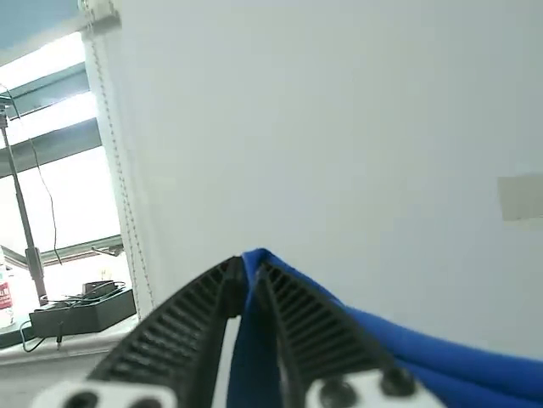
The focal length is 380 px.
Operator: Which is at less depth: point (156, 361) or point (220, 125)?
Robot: Pretty sure it's point (156, 361).
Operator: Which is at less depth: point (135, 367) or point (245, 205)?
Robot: Pretty sure it's point (135, 367).
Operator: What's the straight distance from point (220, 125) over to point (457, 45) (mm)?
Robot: Just about 267 mm.
